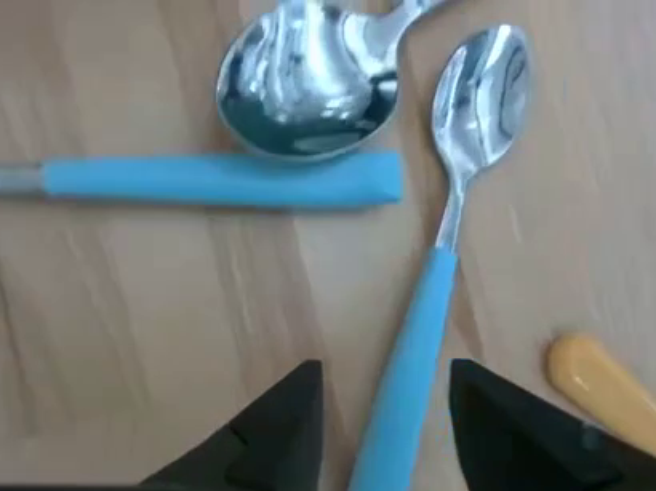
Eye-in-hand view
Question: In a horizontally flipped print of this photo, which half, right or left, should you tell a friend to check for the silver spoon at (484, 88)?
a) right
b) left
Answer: b)

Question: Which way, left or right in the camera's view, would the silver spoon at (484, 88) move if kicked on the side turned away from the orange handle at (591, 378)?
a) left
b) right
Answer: b)

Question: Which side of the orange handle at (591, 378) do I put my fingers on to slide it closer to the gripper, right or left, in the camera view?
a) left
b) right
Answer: b)

